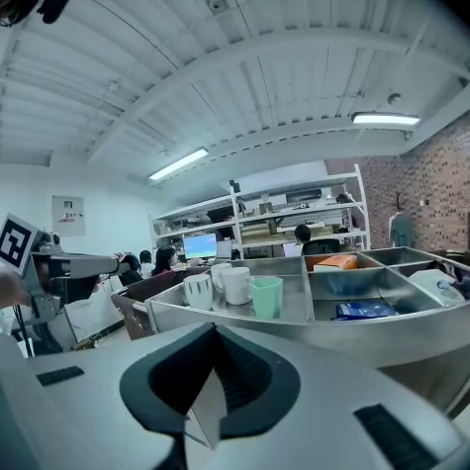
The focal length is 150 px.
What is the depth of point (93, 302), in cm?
178.6
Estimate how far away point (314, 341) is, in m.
0.154
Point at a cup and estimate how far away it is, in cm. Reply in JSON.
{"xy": [264, 296], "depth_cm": 27.4}
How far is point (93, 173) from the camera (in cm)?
189.3
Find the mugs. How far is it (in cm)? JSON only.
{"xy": [235, 283], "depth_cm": 40.5}
